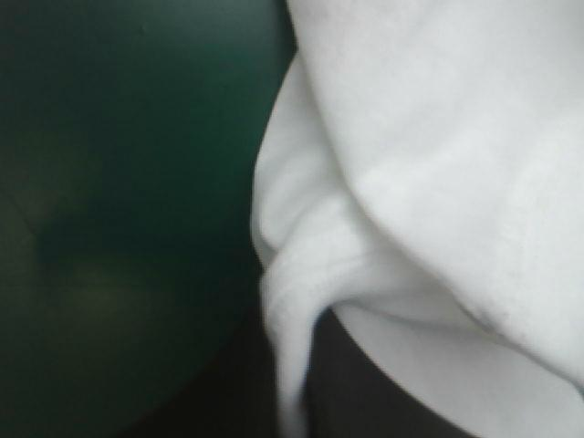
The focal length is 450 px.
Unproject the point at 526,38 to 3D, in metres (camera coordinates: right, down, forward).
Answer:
(0.060, -0.040, 0.115)

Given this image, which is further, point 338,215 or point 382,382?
point 338,215

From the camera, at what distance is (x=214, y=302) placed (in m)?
0.132

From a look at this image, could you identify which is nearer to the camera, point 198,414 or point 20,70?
point 198,414

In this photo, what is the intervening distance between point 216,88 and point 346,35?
0.035m

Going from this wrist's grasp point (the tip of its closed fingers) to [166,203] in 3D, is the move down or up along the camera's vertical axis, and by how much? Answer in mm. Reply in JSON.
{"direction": "up", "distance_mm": 30}

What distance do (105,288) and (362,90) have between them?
0.088 meters

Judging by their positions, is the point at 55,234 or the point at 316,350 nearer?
the point at 316,350

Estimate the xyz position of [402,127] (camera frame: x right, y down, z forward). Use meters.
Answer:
(0.028, -0.017, 0.111)

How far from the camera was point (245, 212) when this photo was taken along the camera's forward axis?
0.410ft

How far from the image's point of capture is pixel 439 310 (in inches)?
4.79

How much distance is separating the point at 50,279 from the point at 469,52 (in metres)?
0.125

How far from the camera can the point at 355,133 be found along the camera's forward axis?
10.8 centimetres

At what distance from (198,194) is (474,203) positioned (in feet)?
0.240

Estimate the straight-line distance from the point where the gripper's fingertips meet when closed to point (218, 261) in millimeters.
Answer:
26

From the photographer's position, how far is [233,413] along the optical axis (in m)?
0.063

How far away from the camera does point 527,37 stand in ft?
0.377

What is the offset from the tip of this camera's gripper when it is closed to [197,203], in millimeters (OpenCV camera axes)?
(-26, -30, 3)

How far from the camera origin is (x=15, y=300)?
0.125 meters

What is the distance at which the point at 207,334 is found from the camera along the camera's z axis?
0.135 meters

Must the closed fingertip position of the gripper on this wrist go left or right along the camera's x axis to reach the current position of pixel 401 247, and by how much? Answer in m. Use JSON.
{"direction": "right", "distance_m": 0.026}

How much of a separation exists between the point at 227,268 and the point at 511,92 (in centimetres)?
9.0

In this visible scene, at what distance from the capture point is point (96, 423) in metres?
0.139

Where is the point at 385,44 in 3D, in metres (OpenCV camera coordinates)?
(0.023, -0.036, 0.107)

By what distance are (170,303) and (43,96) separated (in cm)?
6.4
